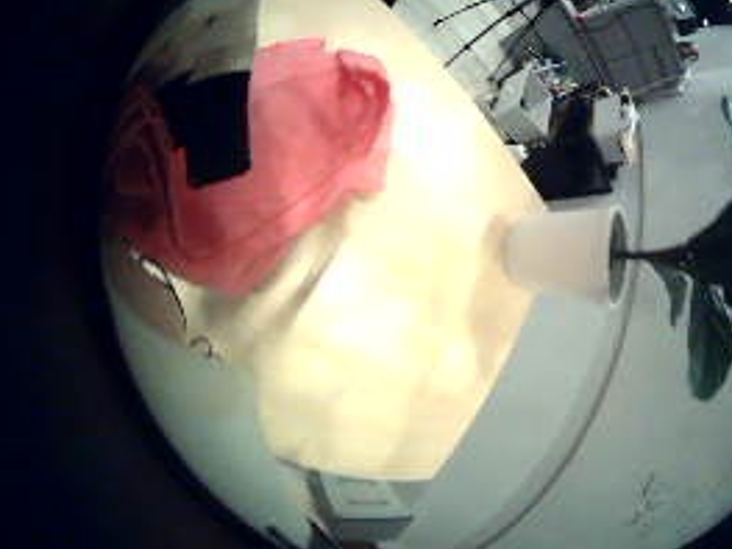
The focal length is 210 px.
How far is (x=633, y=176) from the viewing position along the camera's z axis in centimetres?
36.2

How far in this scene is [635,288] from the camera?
12.98 inches

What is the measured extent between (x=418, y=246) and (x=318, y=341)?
201mm

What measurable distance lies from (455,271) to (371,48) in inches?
16.17

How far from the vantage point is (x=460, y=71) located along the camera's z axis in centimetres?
90.3

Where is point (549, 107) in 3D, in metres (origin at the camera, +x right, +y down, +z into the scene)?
(0.999, -1.007, 0.635)

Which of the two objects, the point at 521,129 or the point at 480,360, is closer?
the point at 480,360

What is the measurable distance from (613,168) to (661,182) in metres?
0.288

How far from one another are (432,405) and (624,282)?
0.443m

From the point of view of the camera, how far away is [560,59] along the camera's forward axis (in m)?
0.516

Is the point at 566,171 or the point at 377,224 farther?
the point at 566,171

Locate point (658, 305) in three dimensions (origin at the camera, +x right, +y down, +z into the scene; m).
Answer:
(0.896, 0.212, 0.237)

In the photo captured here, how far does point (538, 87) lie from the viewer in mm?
632

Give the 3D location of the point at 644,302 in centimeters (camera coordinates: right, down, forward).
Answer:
(88.7, 19.7, 29.2)

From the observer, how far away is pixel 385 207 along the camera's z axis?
0.298 metres

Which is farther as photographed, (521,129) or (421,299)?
(521,129)

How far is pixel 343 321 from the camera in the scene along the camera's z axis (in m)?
0.320

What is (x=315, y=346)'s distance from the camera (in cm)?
31.8

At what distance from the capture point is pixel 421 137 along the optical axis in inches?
11.17

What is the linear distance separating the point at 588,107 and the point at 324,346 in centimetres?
174.6

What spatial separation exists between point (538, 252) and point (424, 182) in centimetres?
23.1
